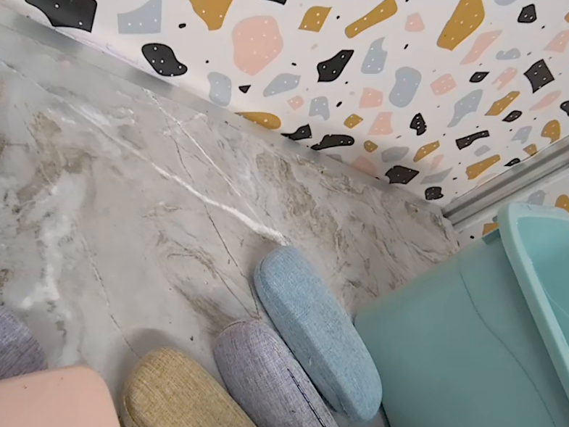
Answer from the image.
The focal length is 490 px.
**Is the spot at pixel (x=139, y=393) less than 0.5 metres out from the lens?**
yes

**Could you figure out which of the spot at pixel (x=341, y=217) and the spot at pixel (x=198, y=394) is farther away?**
the spot at pixel (x=341, y=217)

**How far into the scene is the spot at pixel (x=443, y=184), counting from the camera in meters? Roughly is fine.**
0.78 metres

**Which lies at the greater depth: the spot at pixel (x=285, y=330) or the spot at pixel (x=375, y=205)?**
the spot at pixel (x=375, y=205)

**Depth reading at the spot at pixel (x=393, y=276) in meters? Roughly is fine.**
0.60 metres

